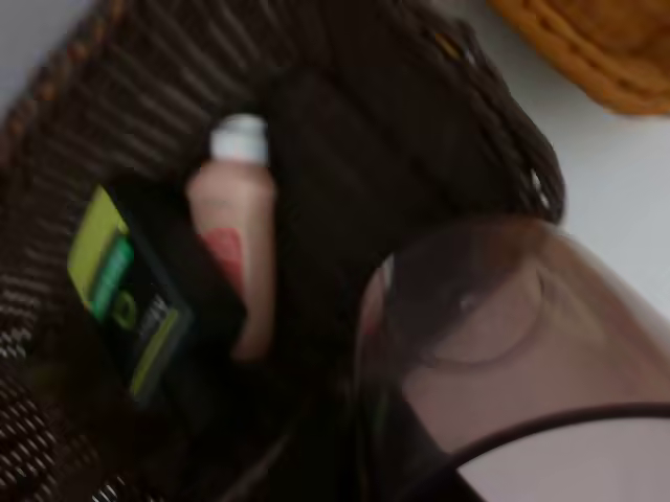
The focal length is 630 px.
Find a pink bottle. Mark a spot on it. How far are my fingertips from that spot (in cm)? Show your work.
Where the fingertips would meet: pixel (358, 409), depth ≈ 12.4 cm
Pink bottle: pixel (236, 224), depth ≈ 30.0 cm
Forward = object depth - fingertip depth = 30.0 - 12.4 = 17.6 cm
Right of the fingertips ≈ -5.3 cm
Down from the fingertips ≈ -4.5 cm
Total distance = √(forward² + right² + down²) = √(17.6² + (-5.3)² + (-4.5)²) = 18.9 cm
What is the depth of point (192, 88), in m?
0.31
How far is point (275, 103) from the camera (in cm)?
33.1
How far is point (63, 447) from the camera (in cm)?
33.9
